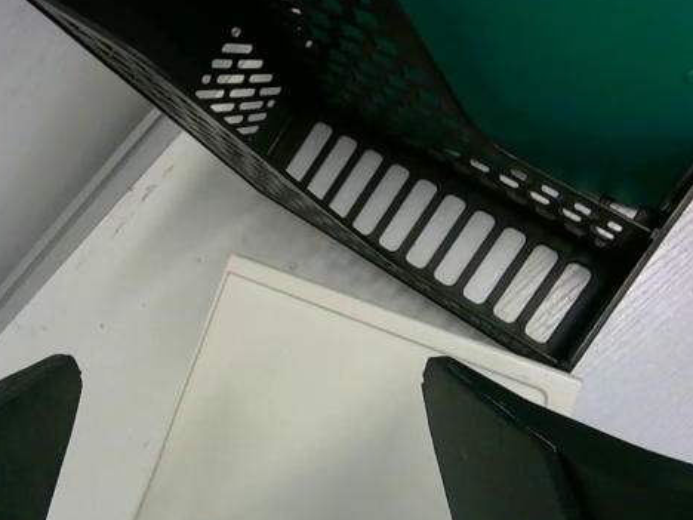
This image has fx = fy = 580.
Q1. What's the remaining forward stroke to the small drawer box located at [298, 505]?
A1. 0.6 inches

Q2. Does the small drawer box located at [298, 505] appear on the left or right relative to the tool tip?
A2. Right

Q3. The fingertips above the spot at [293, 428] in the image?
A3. Yes

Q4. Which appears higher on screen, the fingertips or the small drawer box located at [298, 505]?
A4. The fingertips

